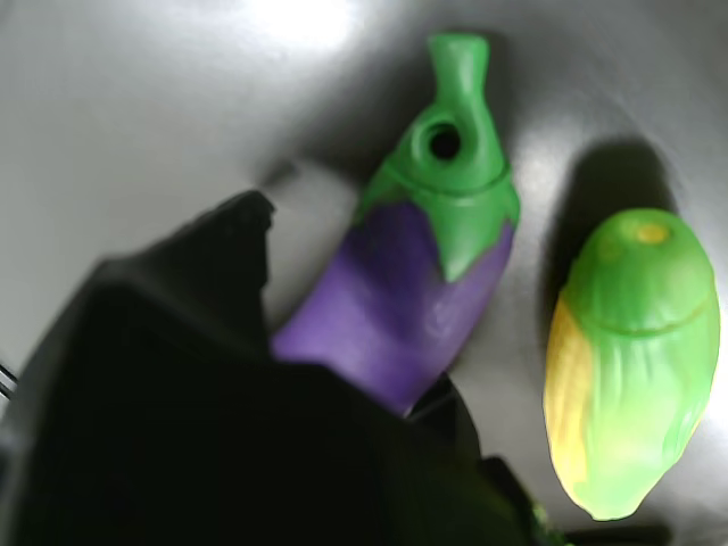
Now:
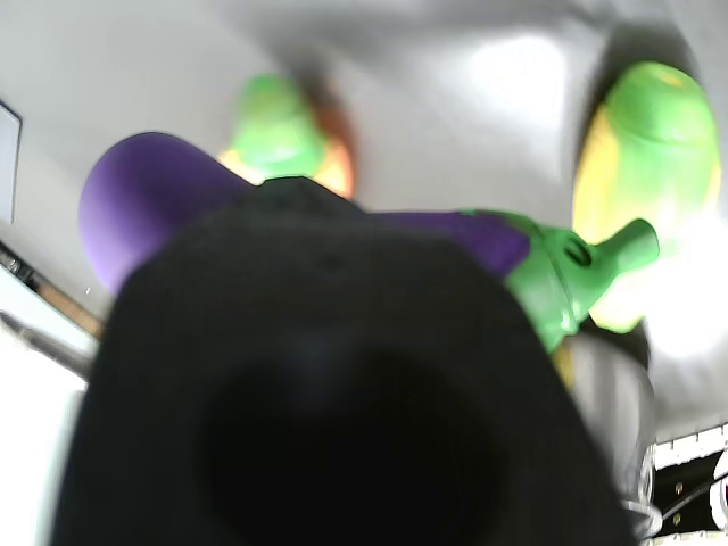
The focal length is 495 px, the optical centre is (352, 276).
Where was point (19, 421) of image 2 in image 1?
out of view
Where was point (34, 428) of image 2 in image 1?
out of view
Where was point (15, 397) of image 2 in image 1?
out of view
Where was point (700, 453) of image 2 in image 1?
out of view
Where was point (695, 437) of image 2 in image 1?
out of view
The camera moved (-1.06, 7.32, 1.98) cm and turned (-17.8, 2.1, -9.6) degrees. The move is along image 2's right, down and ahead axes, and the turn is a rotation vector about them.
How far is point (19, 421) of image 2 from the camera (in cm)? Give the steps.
In image 1: out of view, so can't triangulate
Depth by eye ≈ 39.0 cm
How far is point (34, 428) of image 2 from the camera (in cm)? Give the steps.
In image 1: out of view, so can't triangulate
Depth by eye ≈ 40.1 cm
